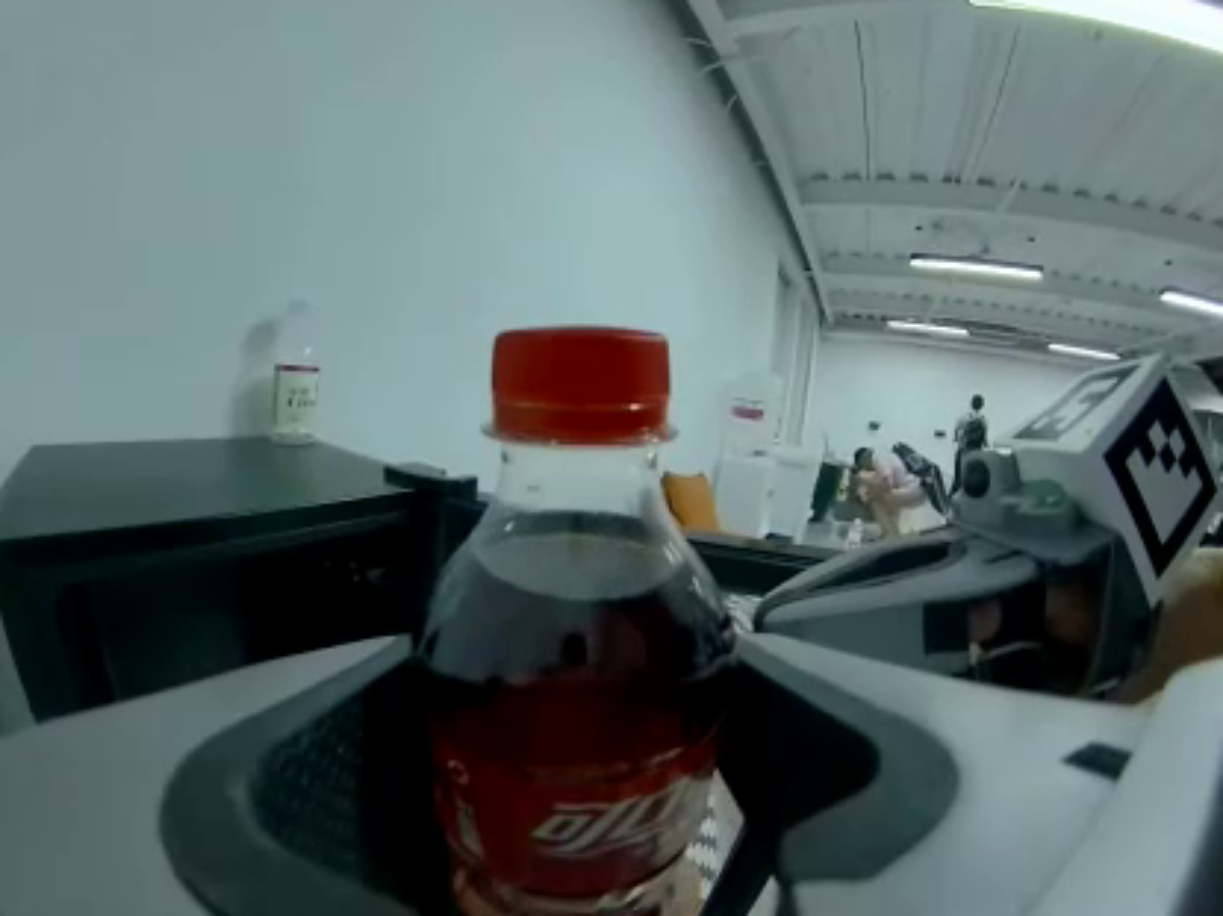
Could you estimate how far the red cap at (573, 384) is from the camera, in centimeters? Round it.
9 centimeters
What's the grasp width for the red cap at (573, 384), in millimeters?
23 millimeters
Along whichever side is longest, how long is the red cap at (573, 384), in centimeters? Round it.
4 centimeters
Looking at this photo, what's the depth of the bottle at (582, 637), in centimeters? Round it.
8 centimeters
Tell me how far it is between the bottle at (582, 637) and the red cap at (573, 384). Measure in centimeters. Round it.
5 centimeters
